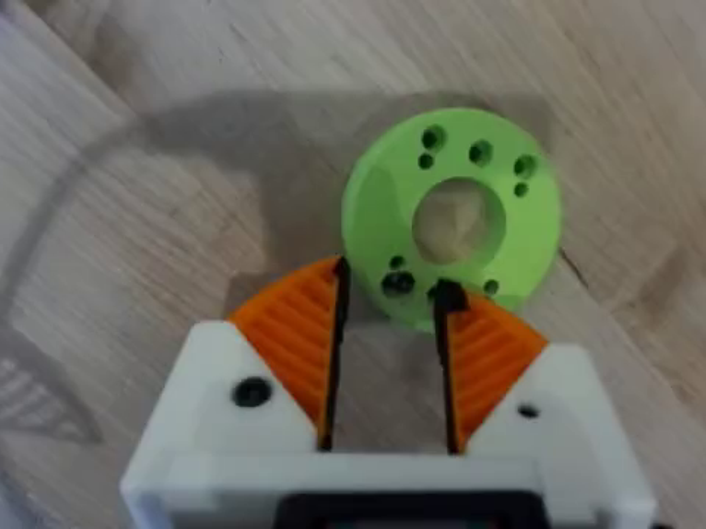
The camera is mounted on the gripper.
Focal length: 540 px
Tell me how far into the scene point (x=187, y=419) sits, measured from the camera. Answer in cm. 13.5
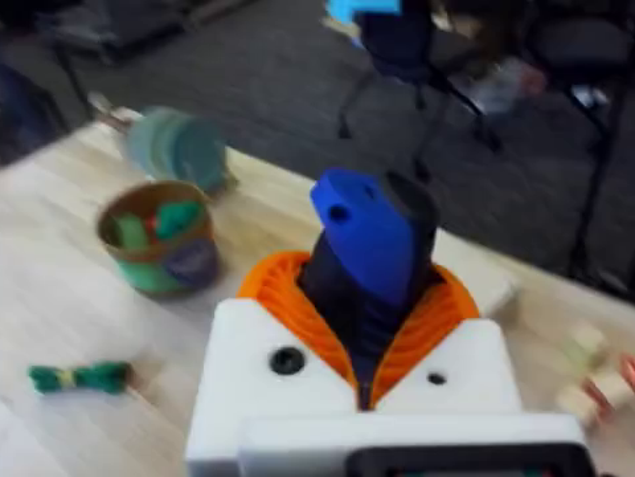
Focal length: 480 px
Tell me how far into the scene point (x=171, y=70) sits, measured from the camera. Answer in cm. 356.5
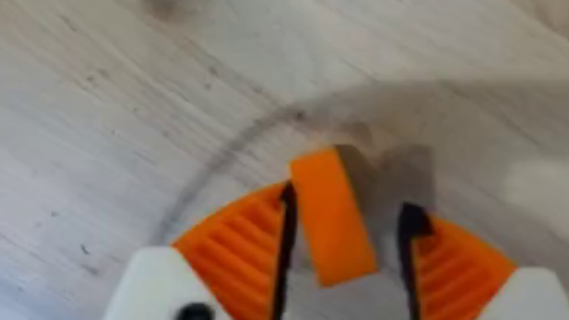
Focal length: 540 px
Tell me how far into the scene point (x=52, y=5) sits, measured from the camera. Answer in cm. 26.1
